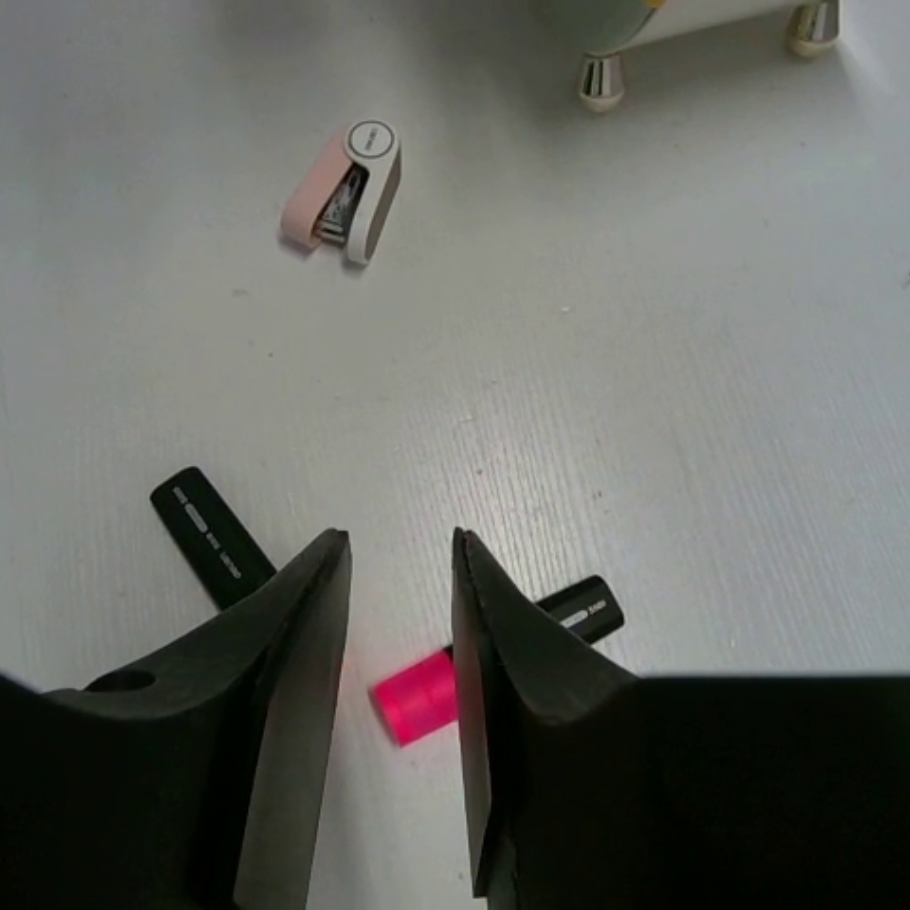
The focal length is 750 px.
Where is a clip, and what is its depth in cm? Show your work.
Location: (340, 207)
Endpoints: (326, 239), (369, 120)
Apparent size = sqrt((369 - 326)**2 + (239 - 120)**2) = 127 px
Physical size ~ 5.9 cm
Depth = focal length * physical size / apparent size = 750 * 5.9 / 127 = 34.8 cm
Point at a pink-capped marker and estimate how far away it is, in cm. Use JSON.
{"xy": [416, 700], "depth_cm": 28.9}
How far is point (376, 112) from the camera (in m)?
0.376
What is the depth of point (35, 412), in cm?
32.5
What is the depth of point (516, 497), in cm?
32.6
